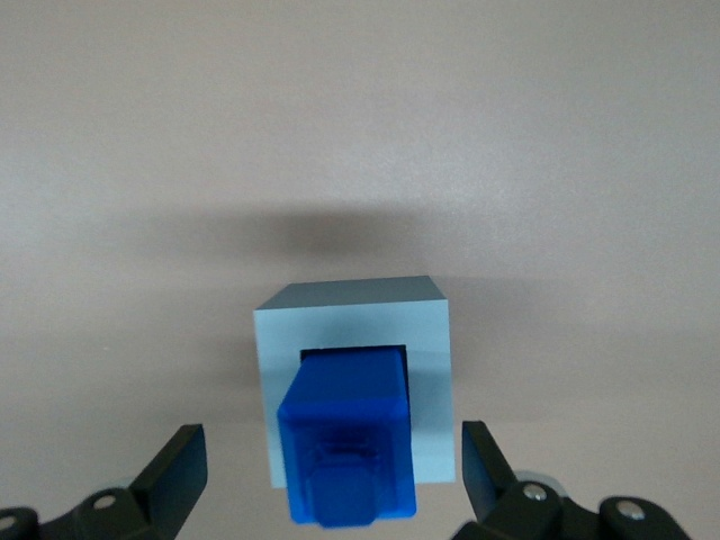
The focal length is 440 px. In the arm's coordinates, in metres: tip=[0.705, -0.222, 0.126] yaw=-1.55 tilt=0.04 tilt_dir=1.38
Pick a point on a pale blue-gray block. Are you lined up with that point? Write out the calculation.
Pale blue-gray block: pixel (388, 309)
Going straight down, the gripper lands at: (337, 419)
Gap right in the image ≈ 0.019 m
Gap up in the image ≈ 0.029 m
Image right, in the arm's axes = (cos(yaw), sin(yaw)) = (cos(-1.55), sin(-1.55)) = (0.021, -1.000)
Image up, in the arm's axes = (-sin(yaw), cos(yaw)) = (1.000, 0.021)
Move = gap right * image right + gap up * image up = 0.019 * (0.021, -1.000) + 0.029 * (1.000, 0.021) = (0.029, -0.018) m
Goal = tip + move = (0.705, -0.222) + (0.029, -0.018) = (0.734, -0.240) m
Distance to move = sqrt(0.029^2 + (-0.018)^2) = 0.034 m
Lined up (within 0.02 m)? 0.034 >= 0.02, so no
